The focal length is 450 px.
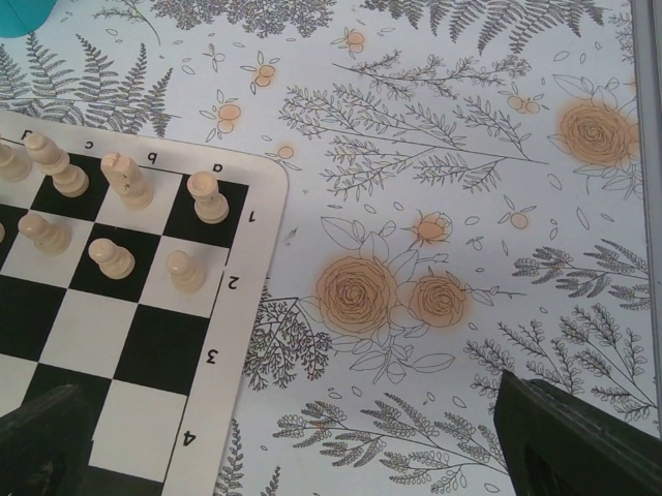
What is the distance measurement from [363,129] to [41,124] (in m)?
0.186

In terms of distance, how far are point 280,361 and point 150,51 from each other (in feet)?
0.676

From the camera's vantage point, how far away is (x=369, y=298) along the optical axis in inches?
8.80

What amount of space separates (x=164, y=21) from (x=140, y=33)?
0.059 ft

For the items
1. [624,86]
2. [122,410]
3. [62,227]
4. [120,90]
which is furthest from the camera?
[624,86]

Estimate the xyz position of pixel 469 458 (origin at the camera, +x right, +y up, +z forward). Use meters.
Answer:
(0.061, -0.094, 0.201)

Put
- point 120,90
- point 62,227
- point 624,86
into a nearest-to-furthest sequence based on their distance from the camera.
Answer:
point 62,227 → point 120,90 → point 624,86

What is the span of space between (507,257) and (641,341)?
0.073 meters

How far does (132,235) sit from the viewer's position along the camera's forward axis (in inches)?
8.79

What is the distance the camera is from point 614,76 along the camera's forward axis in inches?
11.30

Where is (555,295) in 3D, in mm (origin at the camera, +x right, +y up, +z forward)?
(113, -24, 233)

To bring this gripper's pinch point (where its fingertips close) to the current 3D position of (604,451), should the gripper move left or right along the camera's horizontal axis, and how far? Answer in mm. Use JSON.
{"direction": "right", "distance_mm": 47}

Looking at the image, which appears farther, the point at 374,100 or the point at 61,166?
the point at 374,100

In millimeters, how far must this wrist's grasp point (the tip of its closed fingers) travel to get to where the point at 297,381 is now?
115

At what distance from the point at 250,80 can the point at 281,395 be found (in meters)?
0.182

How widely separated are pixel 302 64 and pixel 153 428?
0.219 meters

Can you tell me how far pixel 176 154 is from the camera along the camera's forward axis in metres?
0.242

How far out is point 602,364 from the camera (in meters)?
0.222

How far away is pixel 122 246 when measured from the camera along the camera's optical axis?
0.724 feet

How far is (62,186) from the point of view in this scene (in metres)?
0.223

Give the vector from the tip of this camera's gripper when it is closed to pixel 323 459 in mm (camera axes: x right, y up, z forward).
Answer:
(2, -59, 101)

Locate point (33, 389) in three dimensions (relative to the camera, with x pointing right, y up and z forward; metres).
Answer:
(-0.138, -0.065, 0.192)

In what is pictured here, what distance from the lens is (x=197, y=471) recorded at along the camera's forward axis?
18.8 cm

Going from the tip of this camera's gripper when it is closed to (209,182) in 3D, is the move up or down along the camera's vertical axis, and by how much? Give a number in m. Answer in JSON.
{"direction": "up", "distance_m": 0.066}

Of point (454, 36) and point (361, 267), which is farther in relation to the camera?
point (454, 36)

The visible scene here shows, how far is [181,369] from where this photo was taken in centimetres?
20.2

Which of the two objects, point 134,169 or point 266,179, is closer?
point 134,169
